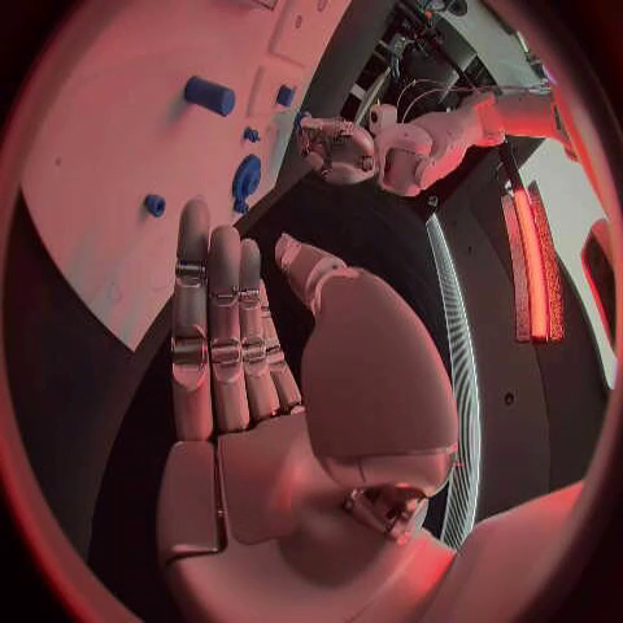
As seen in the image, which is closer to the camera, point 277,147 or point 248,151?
point 248,151

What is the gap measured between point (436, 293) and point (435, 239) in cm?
81.9

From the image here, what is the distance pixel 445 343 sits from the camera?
50.28 inches

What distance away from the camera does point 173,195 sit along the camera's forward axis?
0.405ft

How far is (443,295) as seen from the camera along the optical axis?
1485 mm

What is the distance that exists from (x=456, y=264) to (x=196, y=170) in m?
2.252

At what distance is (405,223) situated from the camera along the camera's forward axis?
173.6cm

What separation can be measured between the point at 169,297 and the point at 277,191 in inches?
14.49

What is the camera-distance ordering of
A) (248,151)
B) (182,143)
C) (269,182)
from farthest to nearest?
1. (269,182)
2. (248,151)
3. (182,143)

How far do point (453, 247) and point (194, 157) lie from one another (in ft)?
7.976

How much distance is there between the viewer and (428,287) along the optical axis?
146.7 centimetres

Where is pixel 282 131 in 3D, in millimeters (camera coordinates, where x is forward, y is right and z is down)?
(251, -45, -262)

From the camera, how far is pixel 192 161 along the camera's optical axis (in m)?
0.123

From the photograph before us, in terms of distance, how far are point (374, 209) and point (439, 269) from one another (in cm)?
96.7

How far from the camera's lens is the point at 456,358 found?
112.2 cm

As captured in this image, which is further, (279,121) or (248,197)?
(248,197)

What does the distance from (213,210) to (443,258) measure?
89.80 inches

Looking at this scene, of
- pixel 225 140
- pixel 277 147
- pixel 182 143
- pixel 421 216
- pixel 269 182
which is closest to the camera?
pixel 182 143

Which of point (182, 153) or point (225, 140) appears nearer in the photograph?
point (182, 153)

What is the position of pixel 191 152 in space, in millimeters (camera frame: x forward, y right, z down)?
(114, -107, -118)

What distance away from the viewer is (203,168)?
0.469 ft

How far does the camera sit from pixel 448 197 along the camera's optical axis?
1930 millimetres

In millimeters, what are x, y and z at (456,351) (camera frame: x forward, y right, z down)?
(1145, 1259, 262)
